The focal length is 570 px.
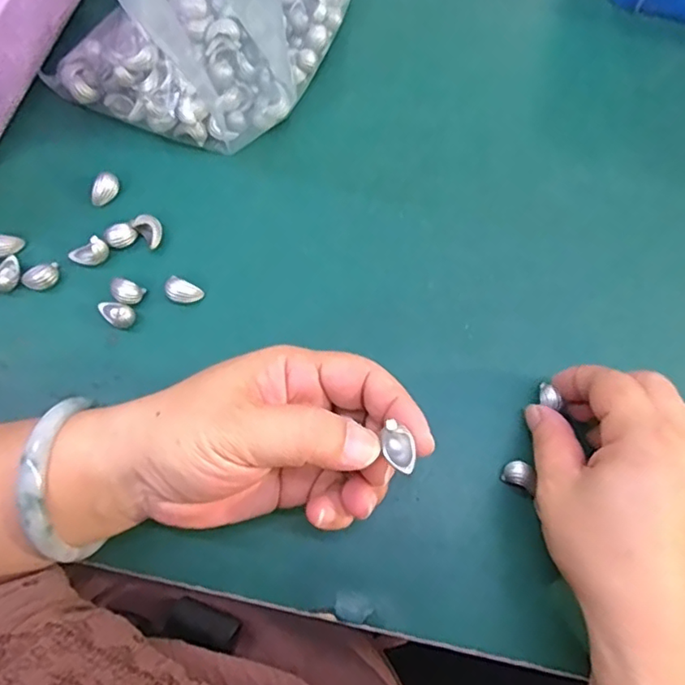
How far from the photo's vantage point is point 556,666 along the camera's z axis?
0.883 feet

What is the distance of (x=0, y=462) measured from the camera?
0.23 meters

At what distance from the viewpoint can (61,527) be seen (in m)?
0.23

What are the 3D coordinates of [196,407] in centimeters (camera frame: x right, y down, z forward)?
(-5.5, 2.4, 21.4)

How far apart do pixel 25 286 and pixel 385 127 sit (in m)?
0.23

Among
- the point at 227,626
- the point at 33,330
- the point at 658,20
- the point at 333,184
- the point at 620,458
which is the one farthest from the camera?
the point at 658,20

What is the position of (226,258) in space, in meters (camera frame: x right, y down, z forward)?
(-0.066, -0.047, 0.322)

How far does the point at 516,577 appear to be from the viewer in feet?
0.92

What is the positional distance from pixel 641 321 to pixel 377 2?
0.27 metres

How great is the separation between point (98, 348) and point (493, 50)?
309 mm

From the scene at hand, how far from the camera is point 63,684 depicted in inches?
6.98

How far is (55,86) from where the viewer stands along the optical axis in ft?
1.14

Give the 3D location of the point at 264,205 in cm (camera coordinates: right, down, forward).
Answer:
(-4.5, -7.9, 33.0)

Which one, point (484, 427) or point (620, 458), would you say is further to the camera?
point (484, 427)

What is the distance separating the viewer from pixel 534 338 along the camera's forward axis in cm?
31.2

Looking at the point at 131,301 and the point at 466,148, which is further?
the point at 466,148

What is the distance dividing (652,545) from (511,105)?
0.880 feet

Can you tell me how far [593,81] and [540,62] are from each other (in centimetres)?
3.6

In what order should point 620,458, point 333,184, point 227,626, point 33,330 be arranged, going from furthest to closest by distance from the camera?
point 333,184 → point 33,330 → point 227,626 → point 620,458

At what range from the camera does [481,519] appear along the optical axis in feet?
0.94

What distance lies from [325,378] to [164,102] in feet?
0.66

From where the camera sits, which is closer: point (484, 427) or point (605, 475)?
point (605, 475)

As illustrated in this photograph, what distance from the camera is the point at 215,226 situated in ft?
1.07
